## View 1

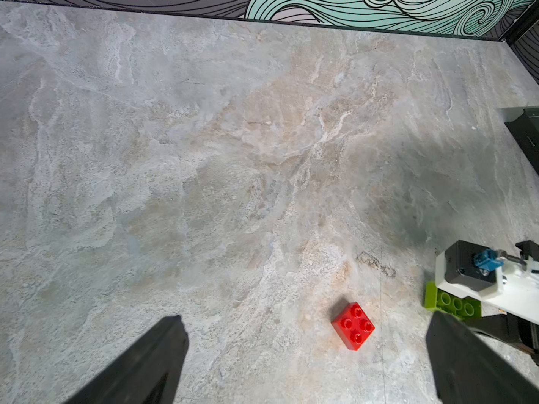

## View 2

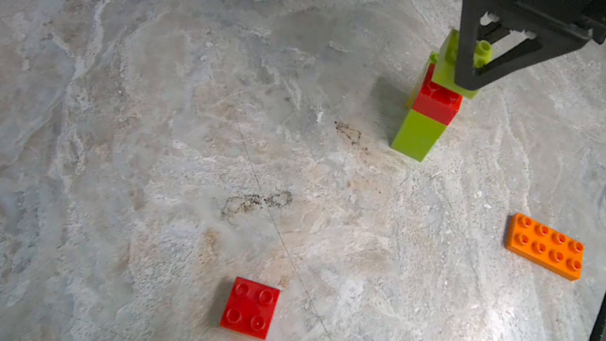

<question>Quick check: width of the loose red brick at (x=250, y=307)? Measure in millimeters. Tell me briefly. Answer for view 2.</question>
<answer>Best guess: 32mm.</answer>
